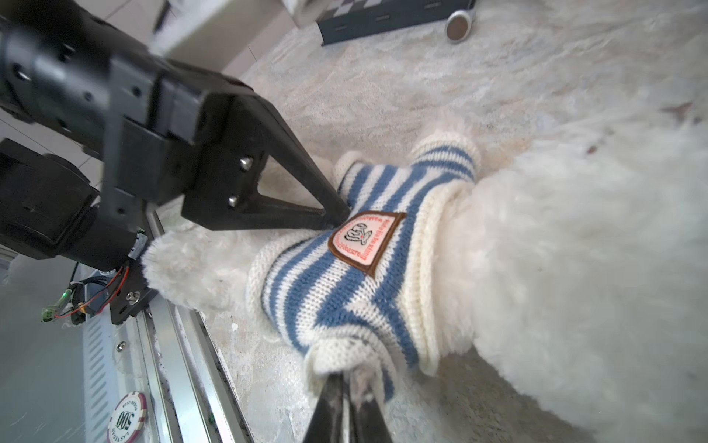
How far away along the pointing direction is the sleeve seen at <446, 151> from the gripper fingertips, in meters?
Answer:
0.103 m
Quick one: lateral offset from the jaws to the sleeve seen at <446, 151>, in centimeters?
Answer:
6.9 cm to the right
